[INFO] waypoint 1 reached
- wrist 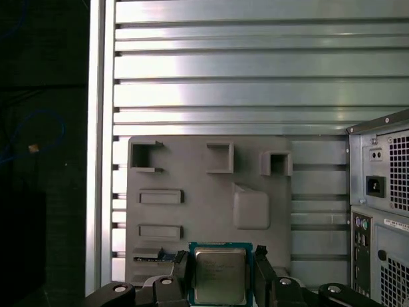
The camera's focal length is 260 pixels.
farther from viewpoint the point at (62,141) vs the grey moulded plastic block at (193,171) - the point at (62,141)
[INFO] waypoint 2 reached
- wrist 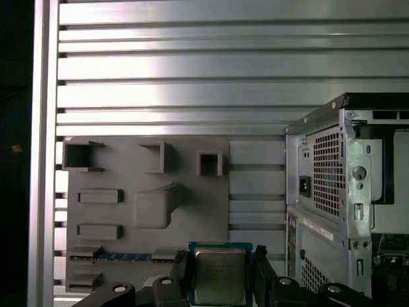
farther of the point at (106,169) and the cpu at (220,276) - the point at (106,169)
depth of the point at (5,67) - 50.5 in
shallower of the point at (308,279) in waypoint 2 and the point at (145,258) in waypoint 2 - the point at (308,279) in waypoint 2
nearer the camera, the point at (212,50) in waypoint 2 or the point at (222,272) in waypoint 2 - the point at (222,272) in waypoint 2
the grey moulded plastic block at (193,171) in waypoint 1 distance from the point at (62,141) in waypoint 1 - 43.8 in
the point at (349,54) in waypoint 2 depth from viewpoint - 14.1 in
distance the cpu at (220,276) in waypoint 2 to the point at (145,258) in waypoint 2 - 8.5 in
